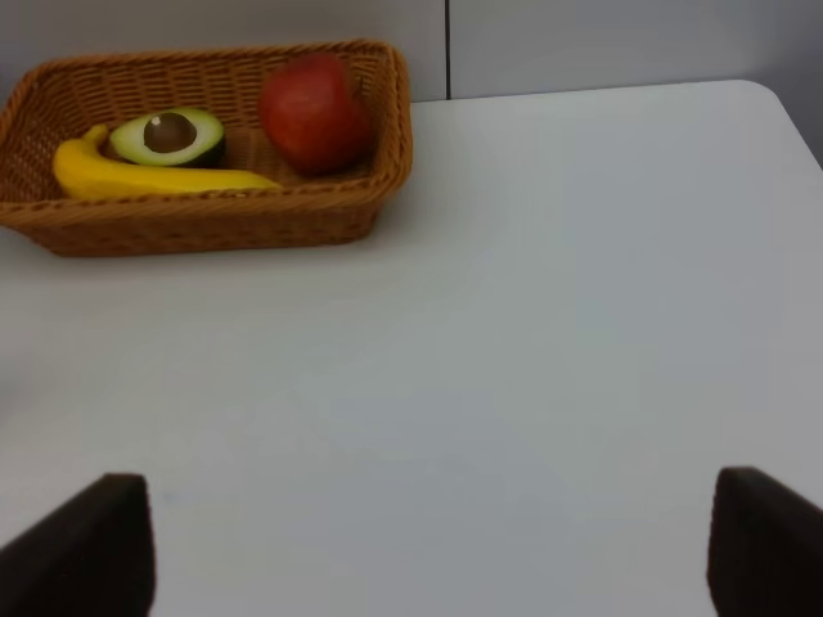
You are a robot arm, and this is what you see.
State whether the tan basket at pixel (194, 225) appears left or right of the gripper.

left

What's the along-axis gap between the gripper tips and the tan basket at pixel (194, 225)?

39.3 cm

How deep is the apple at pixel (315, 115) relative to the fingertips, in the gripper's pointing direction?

44.4 cm

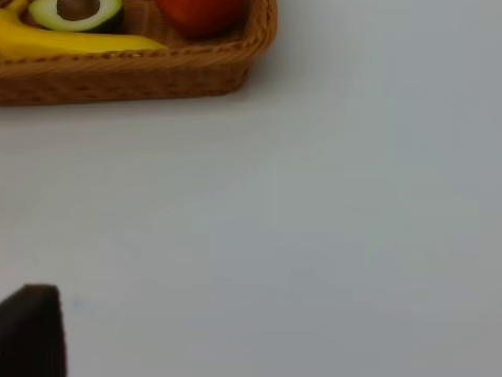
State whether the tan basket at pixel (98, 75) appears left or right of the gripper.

left

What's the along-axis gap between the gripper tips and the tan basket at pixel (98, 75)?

38.6 cm

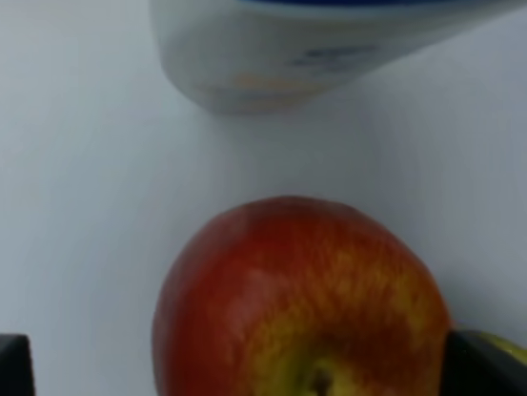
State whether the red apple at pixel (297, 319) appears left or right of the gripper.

right

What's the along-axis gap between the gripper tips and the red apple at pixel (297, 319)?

0.9 cm

